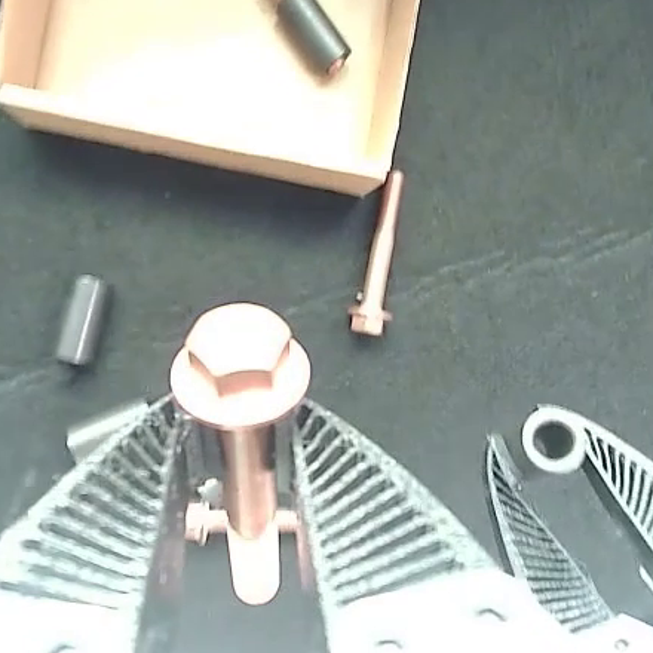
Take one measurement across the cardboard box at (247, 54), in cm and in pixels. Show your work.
Actual span ≈ 18.9 cm
Edge pixels: (0, 12), (405, 82)
Apparent span = √((405 - 0)² + (82 - 12)²) = 411 px
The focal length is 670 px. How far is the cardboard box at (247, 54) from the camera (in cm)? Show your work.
Depth = focal length × actual span / apparent span = 670 × 18.9 / 411 = 30.8 cm
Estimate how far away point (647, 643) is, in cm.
19.0
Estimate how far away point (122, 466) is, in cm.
10.6
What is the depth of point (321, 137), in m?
0.341
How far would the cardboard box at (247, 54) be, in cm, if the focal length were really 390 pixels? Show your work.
Depth = focal length × actual span / apparent span = 390 × 18.9 / 411 = 17.9 cm
